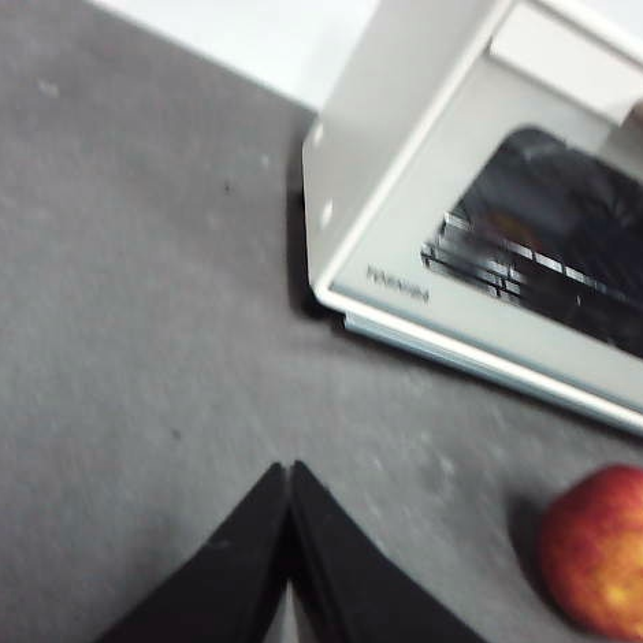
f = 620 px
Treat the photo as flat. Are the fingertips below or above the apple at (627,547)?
Above.
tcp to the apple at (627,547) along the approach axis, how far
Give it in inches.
4.3 inches.
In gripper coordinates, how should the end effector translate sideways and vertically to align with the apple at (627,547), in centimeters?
Right 14.2 centimeters / down 10.8 centimeters.
